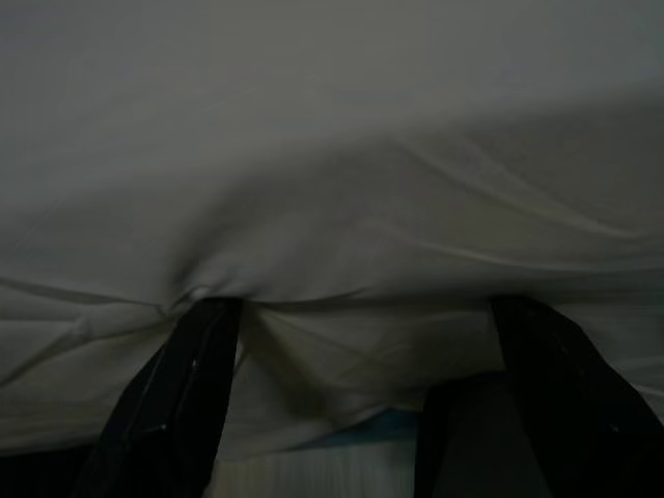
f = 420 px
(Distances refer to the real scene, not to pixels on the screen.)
1. How distant is pixel (x=566, y=139) from pixel (x=463, y=352)? No need to be exact. Say it as you would aloud.
Eight centimetres.
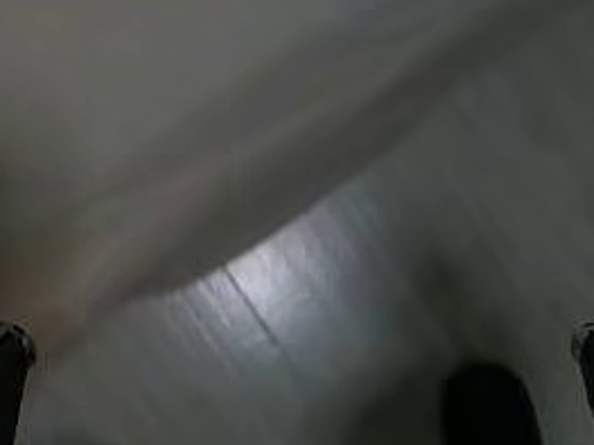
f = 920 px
2. How distant is pixel (x=525, y=75) from pixel (x=265, y=326)? No need to be exact. Say it as you would aloud.
Twenty-eight centimetres.
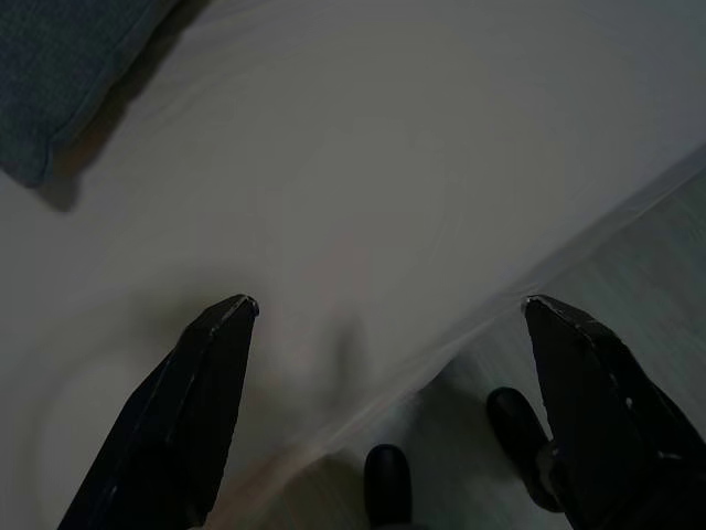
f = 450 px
3. How distant is pixel (x=29, y=105) from pixel (x=428, y=328)? No need to be exact. Say it as you would aloud.
Twenty-three centimetres.
